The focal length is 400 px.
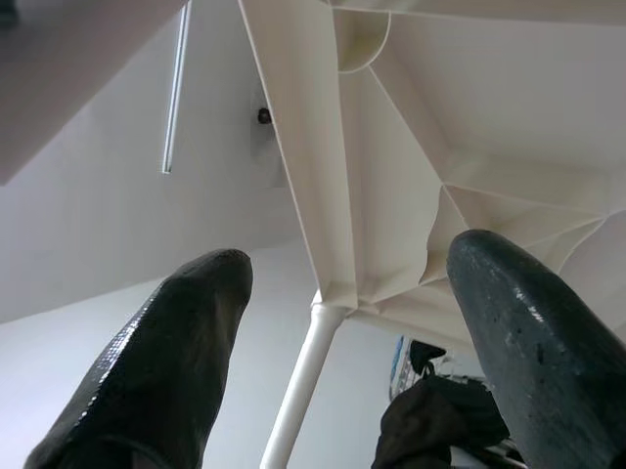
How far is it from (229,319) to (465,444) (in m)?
0.97

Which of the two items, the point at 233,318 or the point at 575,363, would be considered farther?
the point at 233,318

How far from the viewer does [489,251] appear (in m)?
0.08

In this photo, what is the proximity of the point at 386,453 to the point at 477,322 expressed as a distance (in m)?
0.85

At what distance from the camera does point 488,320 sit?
7.9 cm

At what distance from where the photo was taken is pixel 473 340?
8.7 centimetres

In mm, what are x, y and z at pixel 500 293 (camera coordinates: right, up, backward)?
(35, -11, -74)

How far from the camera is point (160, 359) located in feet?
0.20

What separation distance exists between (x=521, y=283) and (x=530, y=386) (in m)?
0.02

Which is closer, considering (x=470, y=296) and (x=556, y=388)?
(x=556, y=388)

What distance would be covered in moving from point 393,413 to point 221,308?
92.5cm

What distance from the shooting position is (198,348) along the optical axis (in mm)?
67

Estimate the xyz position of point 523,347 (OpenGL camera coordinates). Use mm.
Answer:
(35, -19, -67)

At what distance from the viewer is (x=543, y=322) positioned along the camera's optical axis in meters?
0.06

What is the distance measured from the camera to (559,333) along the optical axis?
0.197 feet

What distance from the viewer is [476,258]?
0.09 m

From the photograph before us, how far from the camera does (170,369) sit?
0.06 metres

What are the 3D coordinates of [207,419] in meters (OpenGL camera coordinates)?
(-0.019, -0.033, -0.070)
